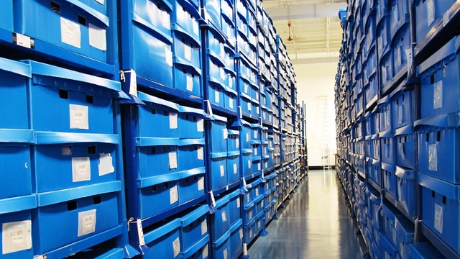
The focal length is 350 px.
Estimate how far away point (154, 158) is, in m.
2.150
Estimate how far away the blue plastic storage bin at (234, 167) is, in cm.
389.6
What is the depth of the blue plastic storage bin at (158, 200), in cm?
213.7
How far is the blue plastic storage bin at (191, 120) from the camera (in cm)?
270.7
